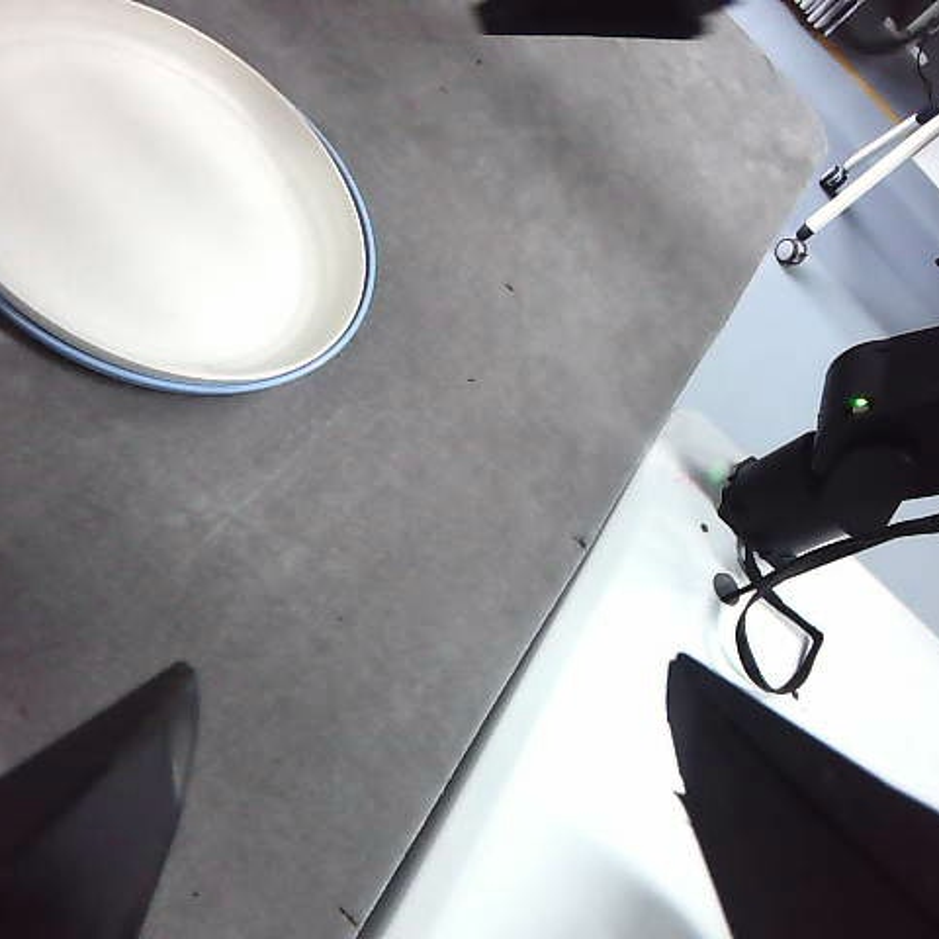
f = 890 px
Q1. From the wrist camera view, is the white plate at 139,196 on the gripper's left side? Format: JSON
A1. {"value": true}

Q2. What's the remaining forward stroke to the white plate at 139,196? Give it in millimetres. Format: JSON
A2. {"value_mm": 329}

